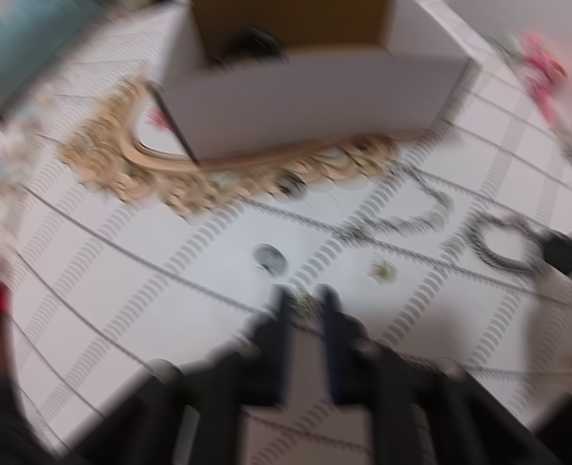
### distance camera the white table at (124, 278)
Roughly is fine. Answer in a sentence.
The z-distance from the camera to the white table at (124, 278) is 15 centimeters.

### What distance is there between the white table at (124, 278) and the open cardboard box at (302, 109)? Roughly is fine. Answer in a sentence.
The Euclidean distance from the white table at (124, 278) to the open cardboard box at (302, 109) measures 15 centimeters.

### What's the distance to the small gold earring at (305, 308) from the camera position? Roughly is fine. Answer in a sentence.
The small gold earring at (305, 308) has a depth from the camera of 14 centimeters.

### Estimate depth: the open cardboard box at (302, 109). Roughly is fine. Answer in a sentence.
Seen from the camera, the open cardboard box at (302, 109) lies at a depth of 14 centimeters.

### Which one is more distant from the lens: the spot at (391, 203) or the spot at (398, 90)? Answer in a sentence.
Seen from the camera, of the spot at (391, 203) and the spot at (398, 90) the further one is the spot at (391, 203).

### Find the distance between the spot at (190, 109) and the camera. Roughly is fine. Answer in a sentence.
The spot at (190, 109) appears at a camera distance of 12 centimeters.

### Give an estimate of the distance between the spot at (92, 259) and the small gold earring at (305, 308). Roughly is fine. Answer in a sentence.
The 3D distance between the spot at (92, 259) and the small gold earring at (305, 308) comes to 15 centimeters.

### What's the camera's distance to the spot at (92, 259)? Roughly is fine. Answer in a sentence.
The camera is separated from the spot at (92, 259) by 15 centimeters.

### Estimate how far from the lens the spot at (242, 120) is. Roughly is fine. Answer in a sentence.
In this image, the depth of the spot at (242, 120) is roughly 14 centimeters.

